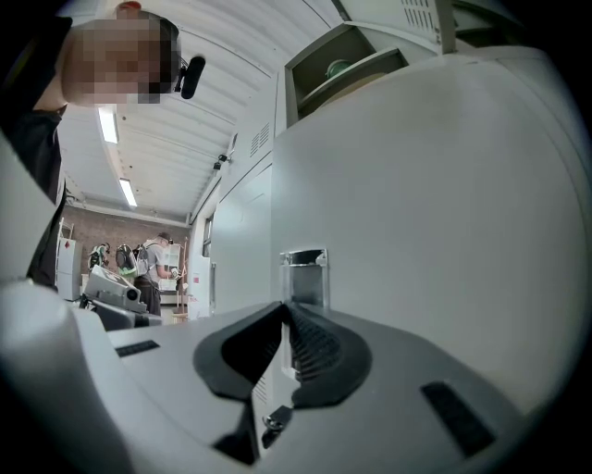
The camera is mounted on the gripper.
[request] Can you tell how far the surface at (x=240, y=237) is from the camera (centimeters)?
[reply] 24 cm
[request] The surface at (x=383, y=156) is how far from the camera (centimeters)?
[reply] 10 cm
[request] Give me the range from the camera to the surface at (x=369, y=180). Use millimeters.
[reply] 107 mm
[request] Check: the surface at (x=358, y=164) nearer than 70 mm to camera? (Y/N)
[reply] N
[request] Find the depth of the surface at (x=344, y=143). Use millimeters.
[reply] 123 mm
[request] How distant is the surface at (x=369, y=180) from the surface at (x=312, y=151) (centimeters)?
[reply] 8 cm
